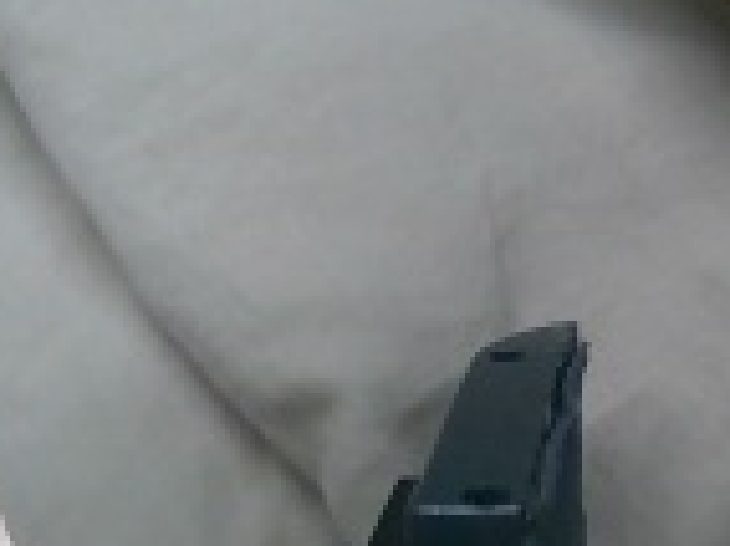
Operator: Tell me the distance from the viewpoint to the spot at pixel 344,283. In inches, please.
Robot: The camera is separated from the spot at pixel 344,283 by 4.1 in.
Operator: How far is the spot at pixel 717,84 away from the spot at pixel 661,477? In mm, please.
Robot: The segment joining the spot at pixel 717,84 and the spot at pixel 661,477 has a length of 42 mm.
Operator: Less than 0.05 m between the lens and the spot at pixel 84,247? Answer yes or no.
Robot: No
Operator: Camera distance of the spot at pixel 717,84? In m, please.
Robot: In this image, the depth of the spot at pixel 717,84 is roughly 0.111 m.
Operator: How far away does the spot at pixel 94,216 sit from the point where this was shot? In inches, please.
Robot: The z-distance from the camera to the spot at pixel 94,216 is 4.4 in.
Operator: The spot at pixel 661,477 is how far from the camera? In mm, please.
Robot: Seen from the camera, the spot at pixel 661,477 lies at a depth of 94 mm.
